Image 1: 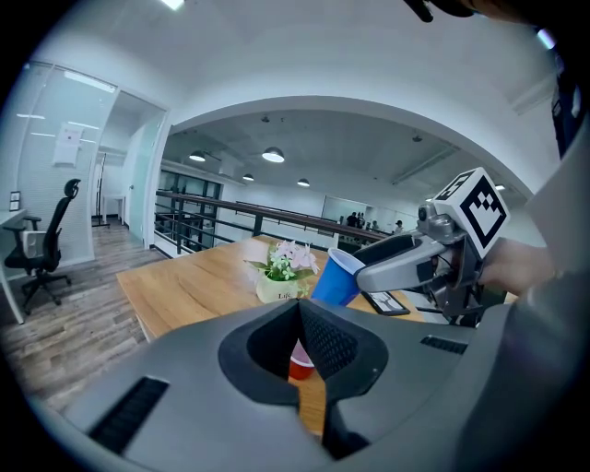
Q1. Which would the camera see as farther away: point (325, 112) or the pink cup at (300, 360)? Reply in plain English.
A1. Out of point (325, 112) and the pink cup at (300, 360), the one further from the camera is point (325, 112).

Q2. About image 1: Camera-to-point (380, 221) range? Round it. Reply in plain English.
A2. In camera coordinates, point (380, 221) has a depth of 5.4 m.

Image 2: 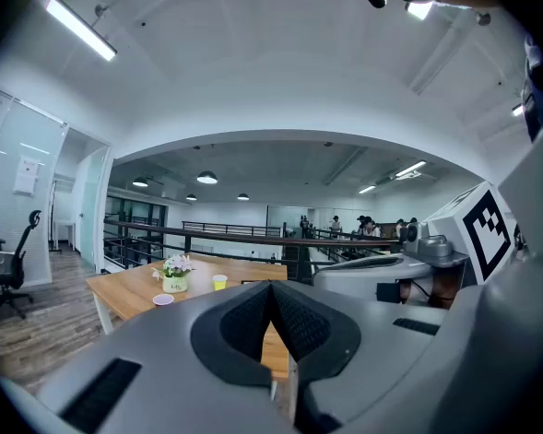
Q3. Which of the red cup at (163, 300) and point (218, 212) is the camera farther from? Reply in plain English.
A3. Between the red cup at (163, 300) and point (218, 212), the more distant from the lens is point (218, 212).

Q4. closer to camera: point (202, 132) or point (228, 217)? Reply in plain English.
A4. In the depth comparison of point (202, 132) and point (228, 217), the closer one is point (202, 132).

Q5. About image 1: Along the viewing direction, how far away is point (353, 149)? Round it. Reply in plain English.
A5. The range from the camera to point (353, 149) is 3.6 m.

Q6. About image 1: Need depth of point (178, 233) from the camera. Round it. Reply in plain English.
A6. By my estimate, point (178, 233) is 1.7 m from the camera.

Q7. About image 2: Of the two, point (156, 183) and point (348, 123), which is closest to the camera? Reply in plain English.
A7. Between point (348, 123) and point (156, 183), the nearer to the camera turns out to be point (348, 123).

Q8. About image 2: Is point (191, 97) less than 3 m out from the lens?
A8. Yes.

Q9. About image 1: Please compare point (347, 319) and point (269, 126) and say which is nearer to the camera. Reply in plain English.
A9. Comparing point (347, 319) and point (269, 126), the smaller distance from the camera belongs to point (347, 319).

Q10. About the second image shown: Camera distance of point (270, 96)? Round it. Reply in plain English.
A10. Point (270, 96) lies at roughly 1.4 m from the camera.

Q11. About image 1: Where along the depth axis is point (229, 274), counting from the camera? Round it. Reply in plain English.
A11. Point (229, 274) appears at a camera distance of 0.5 m.

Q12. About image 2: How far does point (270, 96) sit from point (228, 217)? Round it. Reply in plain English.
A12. Point (228, 217) and point (270, 96) sit about 5.5 m from each other.

